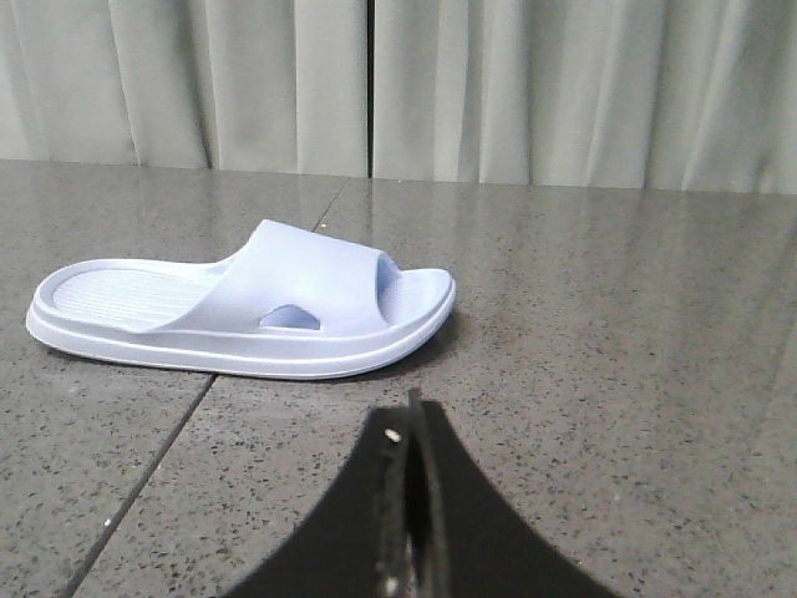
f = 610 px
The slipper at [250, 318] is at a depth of 31.1 centimeters.
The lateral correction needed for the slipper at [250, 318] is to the left.
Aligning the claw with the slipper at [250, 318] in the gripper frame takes 7.7 centimeters left and 5.4 centimeters down.
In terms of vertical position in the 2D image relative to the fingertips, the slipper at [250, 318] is further up.
